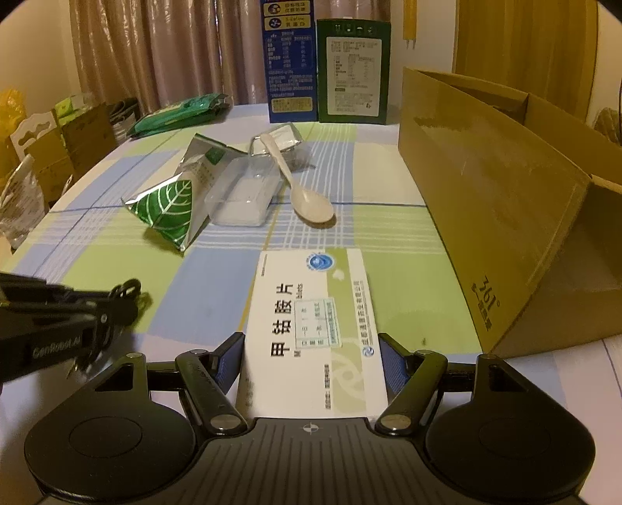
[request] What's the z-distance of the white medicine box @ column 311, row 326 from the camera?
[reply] 13.9 centimetres
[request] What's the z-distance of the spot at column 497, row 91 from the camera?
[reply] 29.1 centimetres
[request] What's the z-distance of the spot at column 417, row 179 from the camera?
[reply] 30.5 centimetres
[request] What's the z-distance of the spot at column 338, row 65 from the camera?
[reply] 40.4 centimetres
